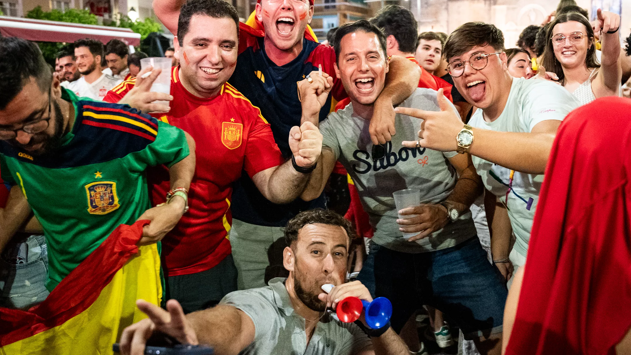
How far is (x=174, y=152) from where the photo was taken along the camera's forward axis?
291 cm

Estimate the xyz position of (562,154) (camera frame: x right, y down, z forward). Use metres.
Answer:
(0.69, -0.07, 1.59)

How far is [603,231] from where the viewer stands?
154 centimetres

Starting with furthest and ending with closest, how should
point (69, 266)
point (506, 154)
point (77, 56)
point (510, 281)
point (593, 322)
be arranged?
point (77, 56) → point (510, 281) → point (69, 266) → point (506, 154) → point (593, 322)

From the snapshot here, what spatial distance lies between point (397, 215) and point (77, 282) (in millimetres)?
1809

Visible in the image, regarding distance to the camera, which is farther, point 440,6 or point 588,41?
point 440,6

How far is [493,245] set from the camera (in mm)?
4056

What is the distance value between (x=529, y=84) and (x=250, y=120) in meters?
1.58

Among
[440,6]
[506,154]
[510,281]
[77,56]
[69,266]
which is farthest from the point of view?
[440,6]

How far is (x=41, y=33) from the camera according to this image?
13.9 metres

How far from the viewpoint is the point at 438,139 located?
8.55 ft

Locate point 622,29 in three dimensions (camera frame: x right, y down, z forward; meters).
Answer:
(22.56, -10.86, 41.50)

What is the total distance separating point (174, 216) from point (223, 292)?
2.79 ft

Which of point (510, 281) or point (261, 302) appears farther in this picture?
point (510, 281)

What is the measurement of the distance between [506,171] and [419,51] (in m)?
4.36

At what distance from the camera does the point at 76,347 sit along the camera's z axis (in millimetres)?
2790

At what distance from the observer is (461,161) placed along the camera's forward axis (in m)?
3.50

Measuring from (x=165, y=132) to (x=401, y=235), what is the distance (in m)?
1.52

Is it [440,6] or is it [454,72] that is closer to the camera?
[454,72]

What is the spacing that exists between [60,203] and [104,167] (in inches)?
10.6

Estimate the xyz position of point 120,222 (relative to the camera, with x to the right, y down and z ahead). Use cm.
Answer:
(-95, 22, 288)

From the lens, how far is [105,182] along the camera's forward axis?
2784mm

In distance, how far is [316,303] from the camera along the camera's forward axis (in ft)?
8.96
